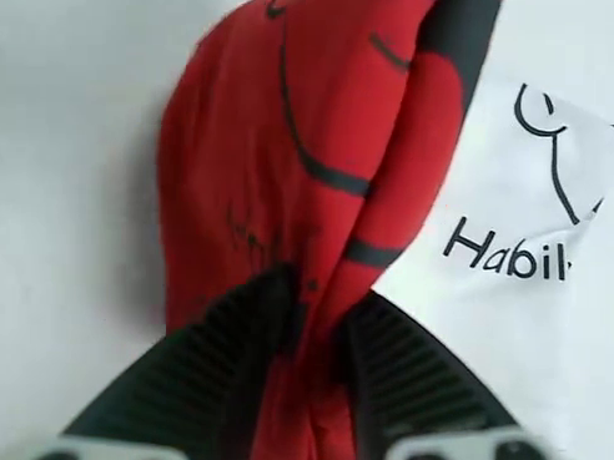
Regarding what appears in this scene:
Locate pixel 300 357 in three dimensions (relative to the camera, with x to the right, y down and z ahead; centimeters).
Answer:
(-0.1, 2.8, 12.5)

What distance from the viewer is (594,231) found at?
0.280m

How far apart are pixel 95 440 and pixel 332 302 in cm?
5.2

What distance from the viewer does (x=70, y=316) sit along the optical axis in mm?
258

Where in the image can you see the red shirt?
[302,117]

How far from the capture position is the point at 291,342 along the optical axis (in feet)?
0.410

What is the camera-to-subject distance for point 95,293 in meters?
0.259

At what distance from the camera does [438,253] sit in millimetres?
254

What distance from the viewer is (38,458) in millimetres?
76

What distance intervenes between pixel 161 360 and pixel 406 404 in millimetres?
42

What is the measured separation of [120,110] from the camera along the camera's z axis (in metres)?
0.252

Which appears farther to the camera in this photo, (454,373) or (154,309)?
(154,309)

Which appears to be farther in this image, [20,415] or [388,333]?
[20,415]

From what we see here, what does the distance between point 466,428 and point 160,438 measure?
44mm

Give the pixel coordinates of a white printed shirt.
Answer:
(513, 192)

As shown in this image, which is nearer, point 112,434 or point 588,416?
point 112,434

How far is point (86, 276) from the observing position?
0.845ft

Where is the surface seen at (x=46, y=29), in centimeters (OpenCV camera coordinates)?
(-11.2, -8.7, 24.6)

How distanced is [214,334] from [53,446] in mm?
36
